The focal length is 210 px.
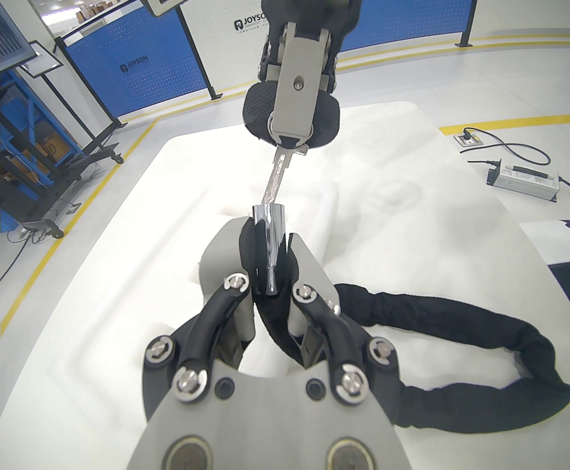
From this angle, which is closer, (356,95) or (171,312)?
(171,312)

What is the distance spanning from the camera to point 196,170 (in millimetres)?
427

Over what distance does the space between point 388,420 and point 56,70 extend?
3910mm

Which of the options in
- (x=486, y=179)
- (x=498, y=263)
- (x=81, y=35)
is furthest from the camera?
(x=81, y=35)

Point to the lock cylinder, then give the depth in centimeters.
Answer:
(269,232), 11.7 centimeters

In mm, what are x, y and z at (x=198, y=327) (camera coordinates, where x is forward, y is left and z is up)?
(74, 26, -31)

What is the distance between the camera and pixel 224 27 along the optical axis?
2.14 meters

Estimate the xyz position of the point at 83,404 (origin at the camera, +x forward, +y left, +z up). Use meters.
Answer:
(0.155, 0.153, -0.133)

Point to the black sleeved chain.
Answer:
(467, 320)

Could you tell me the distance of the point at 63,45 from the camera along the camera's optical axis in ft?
7.20

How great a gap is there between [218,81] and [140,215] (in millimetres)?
2976

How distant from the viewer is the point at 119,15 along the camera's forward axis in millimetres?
2048

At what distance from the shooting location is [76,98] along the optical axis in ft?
8.06

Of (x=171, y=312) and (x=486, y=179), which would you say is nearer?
(x=171, y=312)

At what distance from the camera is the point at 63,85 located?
89.70 inches

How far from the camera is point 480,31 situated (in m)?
2.00

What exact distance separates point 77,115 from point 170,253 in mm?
3368

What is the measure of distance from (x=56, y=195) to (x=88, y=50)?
194.9cm

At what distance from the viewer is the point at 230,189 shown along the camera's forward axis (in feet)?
1.01
